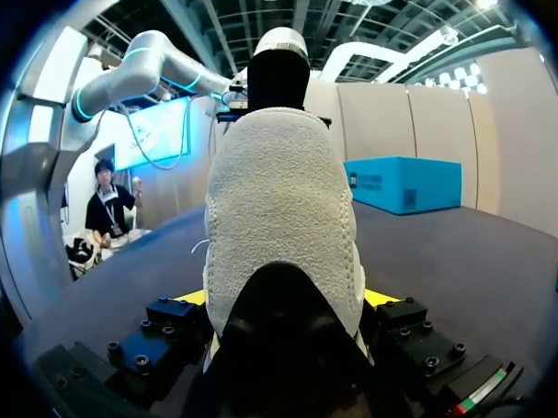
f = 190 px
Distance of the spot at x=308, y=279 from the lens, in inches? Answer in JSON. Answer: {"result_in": 2.6}
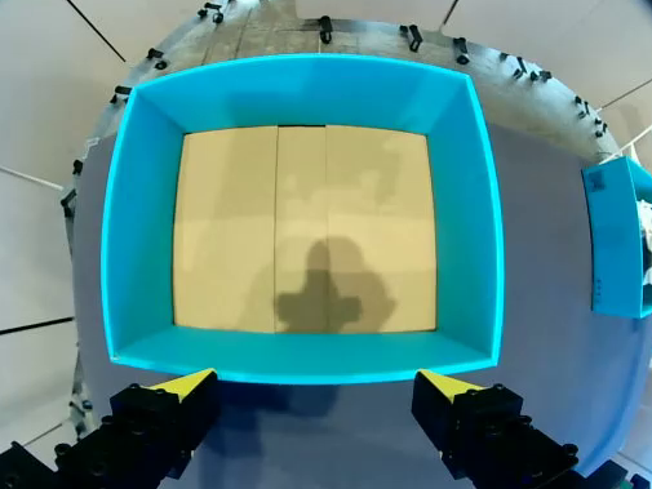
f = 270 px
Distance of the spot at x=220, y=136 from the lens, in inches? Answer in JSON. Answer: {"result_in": 13.8}
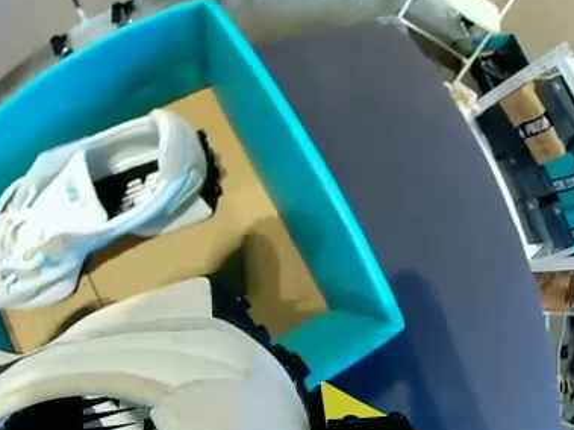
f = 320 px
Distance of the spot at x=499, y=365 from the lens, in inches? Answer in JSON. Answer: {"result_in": 13.5}
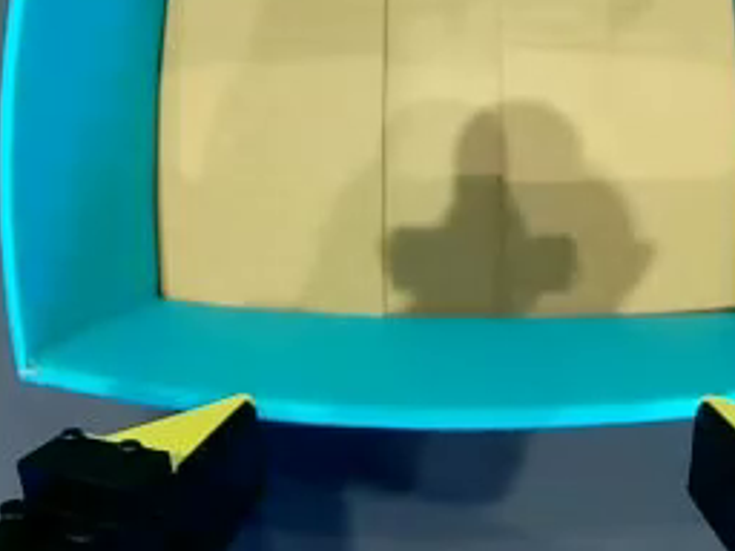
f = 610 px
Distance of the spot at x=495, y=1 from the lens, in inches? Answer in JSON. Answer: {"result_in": 12.3}
